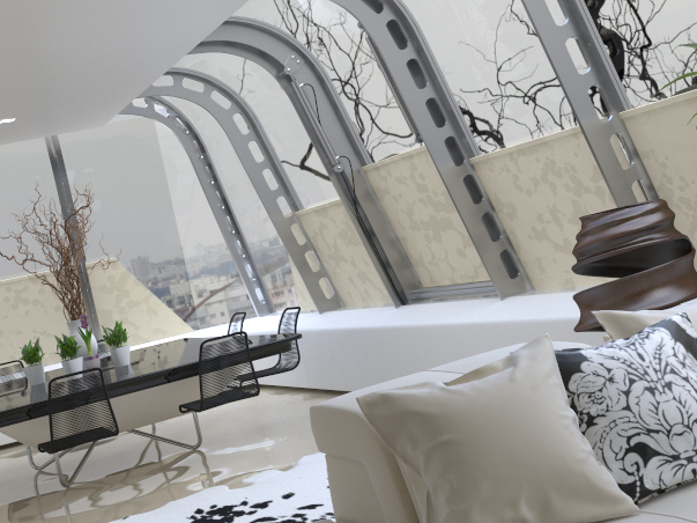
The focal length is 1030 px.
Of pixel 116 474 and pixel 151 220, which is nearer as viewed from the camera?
pixel 116 474

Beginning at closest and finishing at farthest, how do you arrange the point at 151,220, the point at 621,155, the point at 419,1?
the point at 621,155, the point at 419,1, the point at 151,220

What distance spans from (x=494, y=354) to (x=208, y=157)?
7.92 m

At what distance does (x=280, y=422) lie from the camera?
854 cm

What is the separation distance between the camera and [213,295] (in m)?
11.6

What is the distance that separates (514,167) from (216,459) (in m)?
3.02

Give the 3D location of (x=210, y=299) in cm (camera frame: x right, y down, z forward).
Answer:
(-156, 42, 1163)

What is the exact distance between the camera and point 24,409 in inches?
262

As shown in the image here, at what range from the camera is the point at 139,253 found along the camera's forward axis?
11.3 metres

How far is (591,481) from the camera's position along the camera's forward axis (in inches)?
106

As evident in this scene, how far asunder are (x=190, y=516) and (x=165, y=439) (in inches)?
95.6

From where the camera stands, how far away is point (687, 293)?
15.3ft

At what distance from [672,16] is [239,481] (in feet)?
12.5

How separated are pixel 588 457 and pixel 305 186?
7017 millimetres

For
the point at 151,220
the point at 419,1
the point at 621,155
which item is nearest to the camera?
the point at 621,155

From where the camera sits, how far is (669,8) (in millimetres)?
5169

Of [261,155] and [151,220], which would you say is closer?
[261,155]

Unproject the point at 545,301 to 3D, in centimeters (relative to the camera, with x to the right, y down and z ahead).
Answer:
(128, 26, 666)

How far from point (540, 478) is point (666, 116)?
3.31m

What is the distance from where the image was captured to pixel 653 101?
219 inches

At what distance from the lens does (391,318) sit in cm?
833

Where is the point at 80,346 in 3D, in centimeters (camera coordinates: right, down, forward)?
(-211, 67, 809)

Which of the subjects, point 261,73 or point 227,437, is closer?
point 227,437
